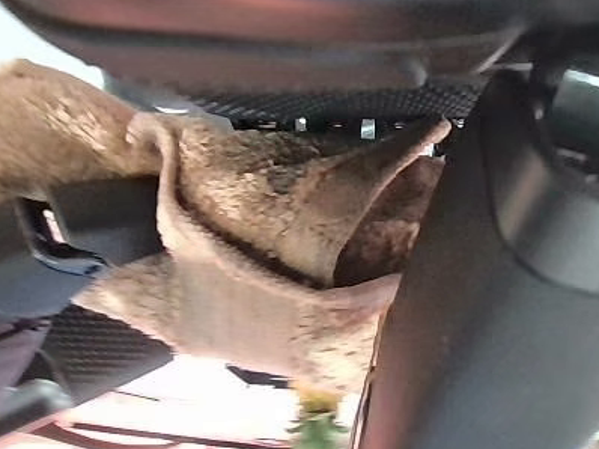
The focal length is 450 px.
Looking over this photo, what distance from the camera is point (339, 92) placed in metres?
0.073

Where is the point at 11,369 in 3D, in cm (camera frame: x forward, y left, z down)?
(18.6, 10.6, 5.4)

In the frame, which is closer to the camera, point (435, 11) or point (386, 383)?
point (435, 11)

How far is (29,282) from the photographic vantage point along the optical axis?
0.142 metres

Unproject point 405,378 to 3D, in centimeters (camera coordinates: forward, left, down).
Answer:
(7.7, -1.8, 2.7)

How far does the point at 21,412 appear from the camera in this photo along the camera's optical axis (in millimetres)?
207

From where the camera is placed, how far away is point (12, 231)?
0.144 metres

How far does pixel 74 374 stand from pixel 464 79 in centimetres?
20.7

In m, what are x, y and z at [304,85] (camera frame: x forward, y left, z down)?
(0.064, -0.001, -0.019)

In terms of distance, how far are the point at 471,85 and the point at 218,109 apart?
0.048 m

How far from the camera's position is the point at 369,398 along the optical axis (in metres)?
0.092

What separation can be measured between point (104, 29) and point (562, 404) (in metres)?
0.077

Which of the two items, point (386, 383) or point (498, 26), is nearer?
point (498, 26)

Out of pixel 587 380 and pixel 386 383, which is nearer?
pixel 587 380

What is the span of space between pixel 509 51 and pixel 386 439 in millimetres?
71

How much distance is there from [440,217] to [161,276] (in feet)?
0.300

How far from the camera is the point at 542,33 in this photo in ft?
0.165

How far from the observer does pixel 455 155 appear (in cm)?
6.5

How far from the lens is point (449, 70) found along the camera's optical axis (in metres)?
0.059

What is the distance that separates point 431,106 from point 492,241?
0.038m

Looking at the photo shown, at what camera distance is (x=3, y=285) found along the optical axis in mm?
143
